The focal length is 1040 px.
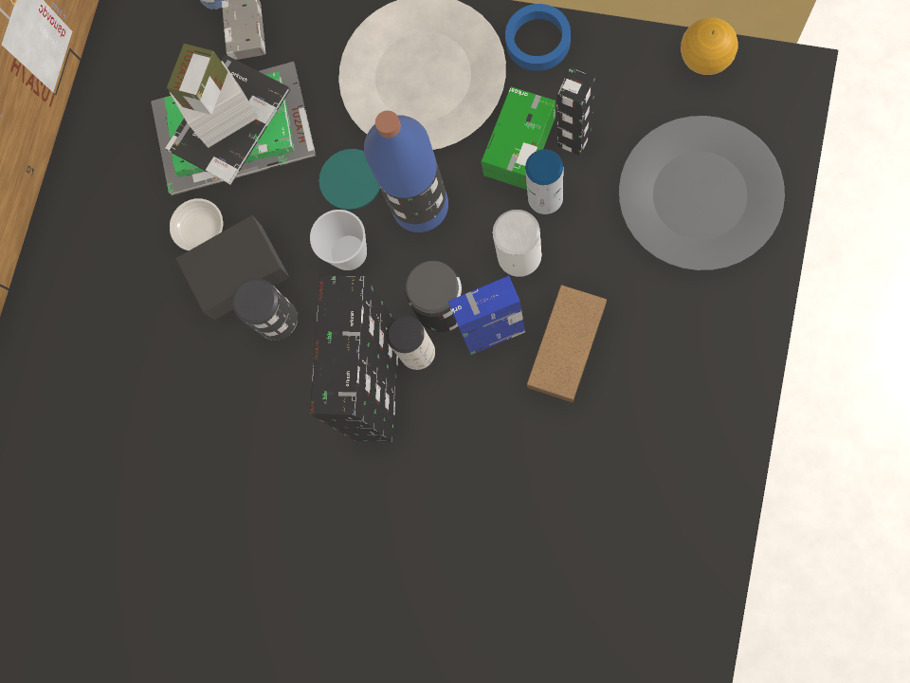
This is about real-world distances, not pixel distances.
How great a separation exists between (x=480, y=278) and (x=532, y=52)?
37.4cm

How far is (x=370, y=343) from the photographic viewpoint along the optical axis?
133.5cm

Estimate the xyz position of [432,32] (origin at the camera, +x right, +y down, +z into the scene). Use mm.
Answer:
(-35, -490, 1657)

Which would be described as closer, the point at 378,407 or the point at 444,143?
the point at 378,407

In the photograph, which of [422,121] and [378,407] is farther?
[422,121]

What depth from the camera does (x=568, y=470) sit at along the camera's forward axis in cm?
149.8

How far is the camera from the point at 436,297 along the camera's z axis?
1440mm

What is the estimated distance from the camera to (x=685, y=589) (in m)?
1.447

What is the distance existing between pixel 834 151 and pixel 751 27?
491 millimetres

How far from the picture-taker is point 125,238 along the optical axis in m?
1.641

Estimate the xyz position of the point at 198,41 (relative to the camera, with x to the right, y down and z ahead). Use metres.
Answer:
(-0.418, -0.489, 1.700)

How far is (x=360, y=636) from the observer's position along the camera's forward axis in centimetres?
147.9

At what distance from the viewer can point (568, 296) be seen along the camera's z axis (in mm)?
1519

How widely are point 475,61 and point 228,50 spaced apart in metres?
0.393

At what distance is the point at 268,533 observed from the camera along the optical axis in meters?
1.522

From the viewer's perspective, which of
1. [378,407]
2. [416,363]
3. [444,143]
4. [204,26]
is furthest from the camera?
[204,26]

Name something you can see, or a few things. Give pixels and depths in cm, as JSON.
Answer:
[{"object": "bottle", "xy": [407, 171], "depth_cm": 136.2}]

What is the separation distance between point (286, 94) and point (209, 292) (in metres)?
0.338
